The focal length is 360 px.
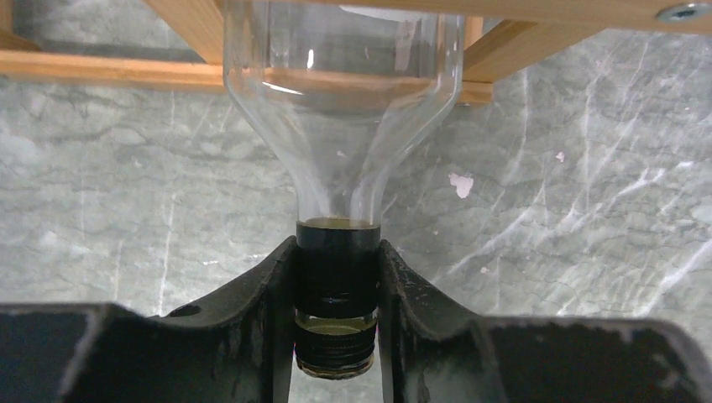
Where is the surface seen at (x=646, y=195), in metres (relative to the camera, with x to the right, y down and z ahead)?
(0.153, -0.005, 0.189)

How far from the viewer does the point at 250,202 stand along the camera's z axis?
17.9cm

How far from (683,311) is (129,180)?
29.8cm

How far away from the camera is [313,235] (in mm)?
122

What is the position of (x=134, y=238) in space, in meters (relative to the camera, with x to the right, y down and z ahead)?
(-0.109, 0.017, 0.178)

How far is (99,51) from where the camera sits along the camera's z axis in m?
0.168

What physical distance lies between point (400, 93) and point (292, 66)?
1.27 inches

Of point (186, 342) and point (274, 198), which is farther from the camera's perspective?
point (274, 198)

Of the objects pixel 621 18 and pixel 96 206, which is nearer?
pixel 621 18

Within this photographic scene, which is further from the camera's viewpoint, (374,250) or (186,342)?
(374,250)

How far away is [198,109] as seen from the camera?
17.3cm

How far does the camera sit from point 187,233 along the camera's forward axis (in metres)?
0.179

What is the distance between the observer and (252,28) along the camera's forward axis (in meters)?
0.102

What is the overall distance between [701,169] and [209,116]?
25.4 cm

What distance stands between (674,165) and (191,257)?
0.833 ft

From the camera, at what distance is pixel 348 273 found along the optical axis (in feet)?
0.403

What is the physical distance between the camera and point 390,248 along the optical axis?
12.8cm
